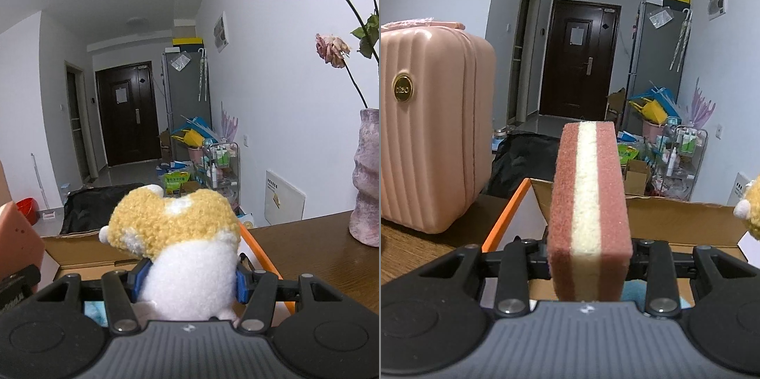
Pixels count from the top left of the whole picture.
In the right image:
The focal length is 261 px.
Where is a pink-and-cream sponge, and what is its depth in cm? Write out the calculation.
Position in the image: (587, 208)
Edges: (550, 211), (627, 211)
Size in pixels = 627 - 550 = 77 px
Real size ~ 3.1 cm
Distance = focal length * real size / size in pixels = 261 * 3.1 / 77 = 10.5 cm
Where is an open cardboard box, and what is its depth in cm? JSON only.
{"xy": [677, 219], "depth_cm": 31.9}
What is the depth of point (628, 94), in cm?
270.6
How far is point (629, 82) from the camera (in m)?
2.669
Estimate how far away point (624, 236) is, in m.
0.092
